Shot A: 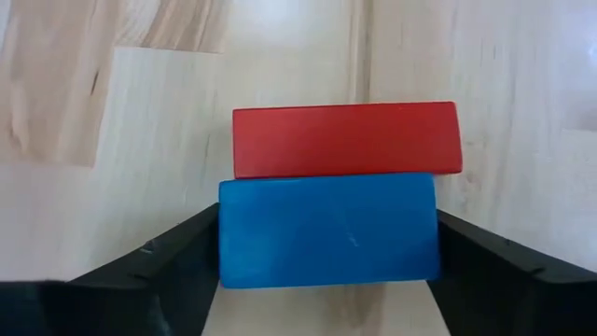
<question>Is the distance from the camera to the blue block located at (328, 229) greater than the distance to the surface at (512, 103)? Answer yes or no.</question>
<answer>no</answer>
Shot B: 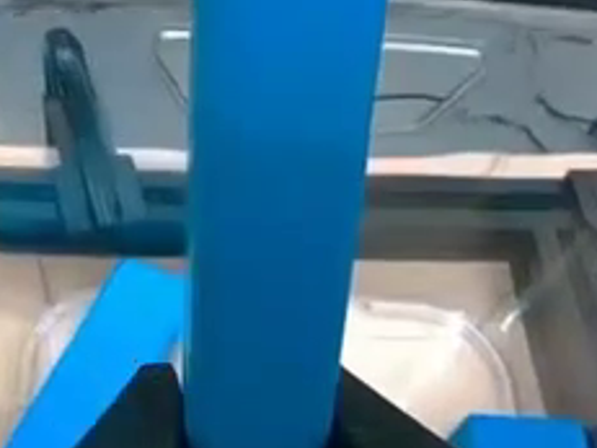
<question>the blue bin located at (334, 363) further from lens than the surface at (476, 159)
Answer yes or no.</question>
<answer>no</answer>
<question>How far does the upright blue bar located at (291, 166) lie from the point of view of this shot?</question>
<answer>approximately 7.6 cm</answer>
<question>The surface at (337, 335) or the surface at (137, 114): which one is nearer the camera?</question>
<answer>the surface at (337, 335)</answer>
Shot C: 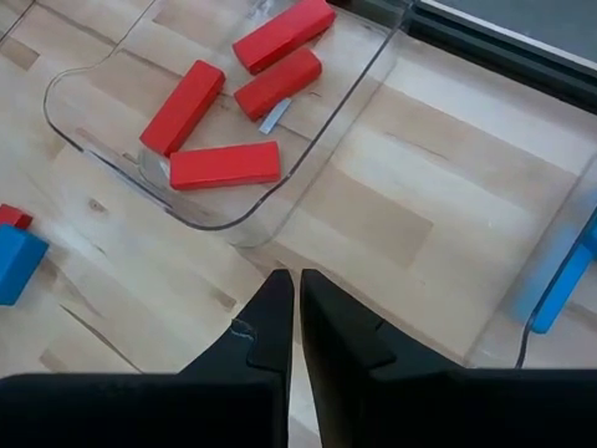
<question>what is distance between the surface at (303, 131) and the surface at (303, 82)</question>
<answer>approximately 4.2 cm</answer>
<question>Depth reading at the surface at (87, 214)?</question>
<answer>approximately 34.1 cm</answer>
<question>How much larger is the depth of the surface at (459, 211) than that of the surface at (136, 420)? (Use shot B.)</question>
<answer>approximately 18.8 cm</answer>
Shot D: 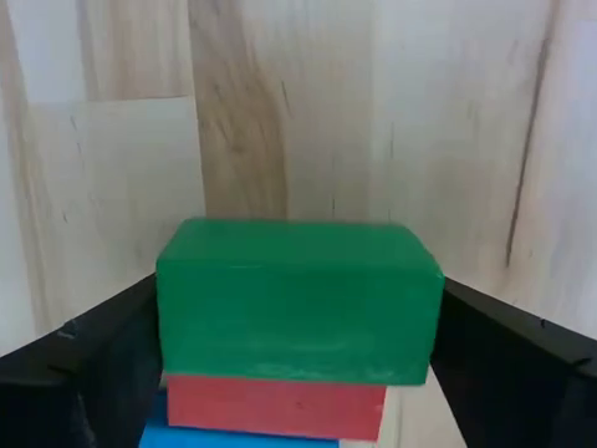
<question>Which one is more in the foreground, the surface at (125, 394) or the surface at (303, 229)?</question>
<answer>the surface at (125, 394)</answer>
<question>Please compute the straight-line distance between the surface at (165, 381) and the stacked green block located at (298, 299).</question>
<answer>approximately 5.5 cm</answer>
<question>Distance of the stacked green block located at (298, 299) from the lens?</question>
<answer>approximately 8.6 cm</answer>
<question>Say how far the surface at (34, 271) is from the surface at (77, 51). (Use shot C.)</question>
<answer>approximately 22.4 cm</answer>
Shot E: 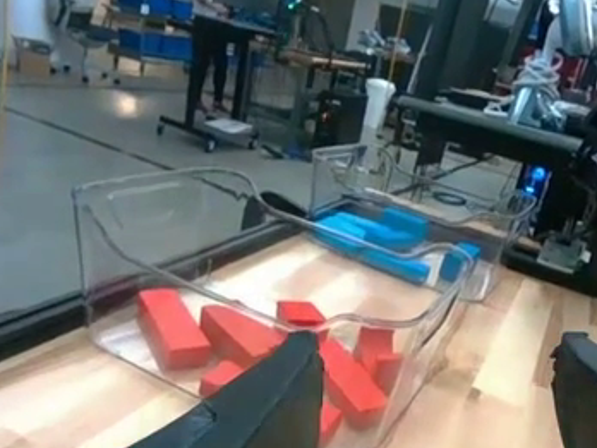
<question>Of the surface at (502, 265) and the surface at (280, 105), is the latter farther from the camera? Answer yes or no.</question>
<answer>yes</answer>
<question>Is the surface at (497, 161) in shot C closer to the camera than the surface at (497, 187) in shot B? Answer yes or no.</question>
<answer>no</answer>
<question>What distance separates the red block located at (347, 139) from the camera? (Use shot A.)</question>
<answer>approximately 9.8 cm</answer>
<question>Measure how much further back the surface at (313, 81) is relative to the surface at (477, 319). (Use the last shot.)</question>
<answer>approximately 463.3 cm</answer>
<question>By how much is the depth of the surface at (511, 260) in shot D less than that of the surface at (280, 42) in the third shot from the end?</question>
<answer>23.2 cm</answer>
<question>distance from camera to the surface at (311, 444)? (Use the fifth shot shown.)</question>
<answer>approximately 9.2 cm</answer>
